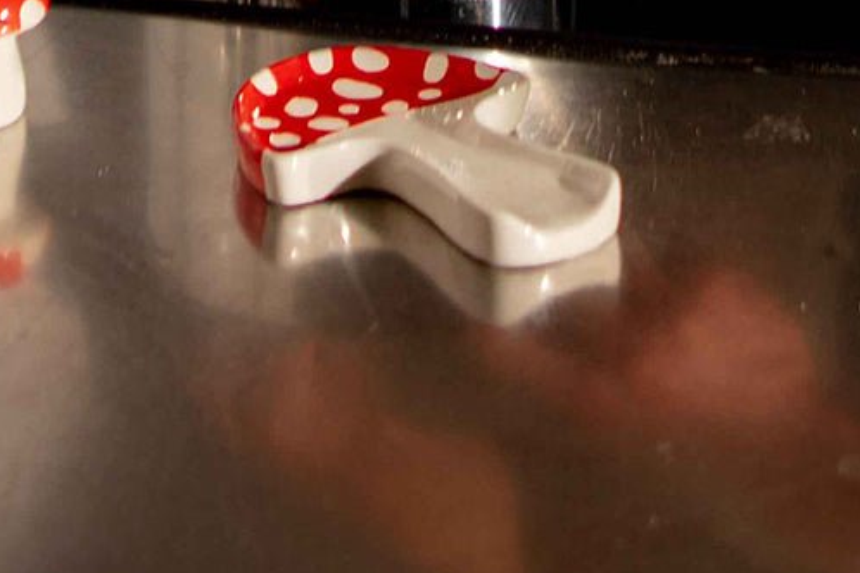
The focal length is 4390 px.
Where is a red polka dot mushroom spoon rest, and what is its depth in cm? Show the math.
Position in the image: (425, 151)
Edges: (242, 88), (619, 213)
Size in pixels = sqrt((619 - 242)**2 + (213 - 88)**2) = 397 px
True size ~ 14.2 cm
Distance = focal length * true size / size in pixels = 4390 * 14.2 / 397 = 157.0 cm
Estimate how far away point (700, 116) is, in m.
1.65
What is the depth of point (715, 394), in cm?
146.3
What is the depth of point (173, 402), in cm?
146.2
